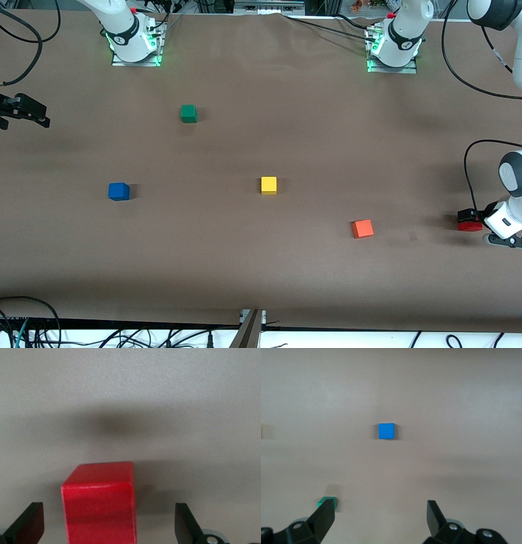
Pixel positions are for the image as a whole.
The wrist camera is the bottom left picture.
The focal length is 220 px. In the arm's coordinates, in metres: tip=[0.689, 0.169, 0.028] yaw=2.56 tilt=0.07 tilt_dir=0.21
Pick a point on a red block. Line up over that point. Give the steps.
Red block: pixel (100, 505)
Where the gripper would land: (109, 508)
Offset right in the picture ≈ -0.005 m
Offset up in the picture ≈ 0.008 m
Picture right, in the arm's axes = (cos(yaw), sin(yaw)) = (cos(2.56), sin(2.56)) = (-0.836, 0.549)
Picture up, in the arm's axes = (-sin(yaw), cos(yaw)) = (-0.549, -0.836)
Move = offset right · picture right + offset up · picture up = -0.005 · (-0.836, 0.549) + 0.008 · (-0.549, -0.836) = (0.000, -0.009) m
Target = tip + move = (0.689, 0.169) + (0.000, -0.009) = (0.689, 0.160) m
Distance to move = √(0.000² + (-0.009)²) = 0.009 m
Already lined up (within 0.02 m)? 0.009 < 0.02, so yes
